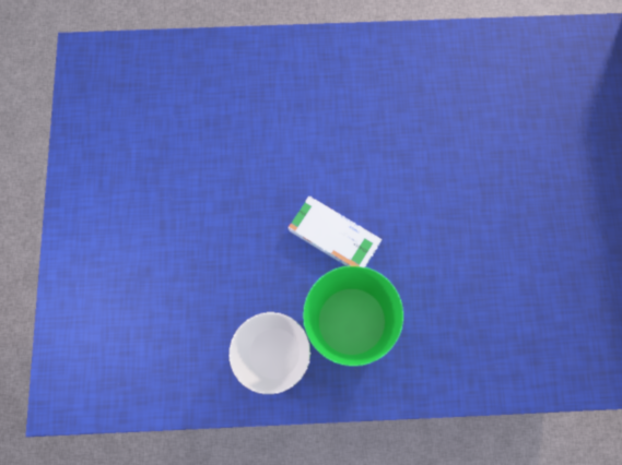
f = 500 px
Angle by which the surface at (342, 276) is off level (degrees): 82
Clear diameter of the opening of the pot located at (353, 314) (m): 0.14
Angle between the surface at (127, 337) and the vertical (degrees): 90
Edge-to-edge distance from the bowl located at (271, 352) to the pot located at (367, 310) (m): 0.01
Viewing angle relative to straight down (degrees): 15
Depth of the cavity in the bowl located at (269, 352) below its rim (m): 0.05
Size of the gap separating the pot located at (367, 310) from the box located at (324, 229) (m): 0.02
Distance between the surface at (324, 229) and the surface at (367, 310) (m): 0.15
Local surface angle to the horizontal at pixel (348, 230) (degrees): 0
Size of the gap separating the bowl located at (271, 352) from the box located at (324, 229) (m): 0.13
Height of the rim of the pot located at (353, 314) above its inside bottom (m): 0.11
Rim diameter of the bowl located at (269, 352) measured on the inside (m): 0.12
